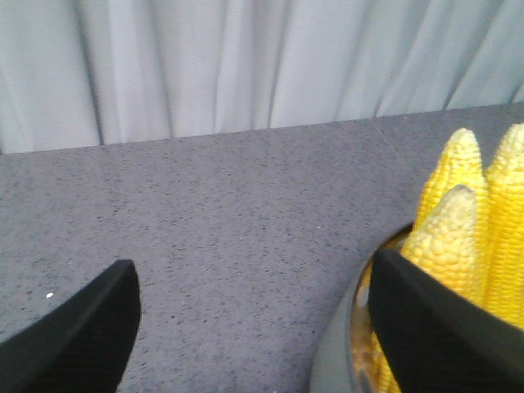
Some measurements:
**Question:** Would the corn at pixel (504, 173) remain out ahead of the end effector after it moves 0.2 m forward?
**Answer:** No

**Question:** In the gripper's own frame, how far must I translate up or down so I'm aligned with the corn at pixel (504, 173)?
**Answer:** Down: 0.023 m

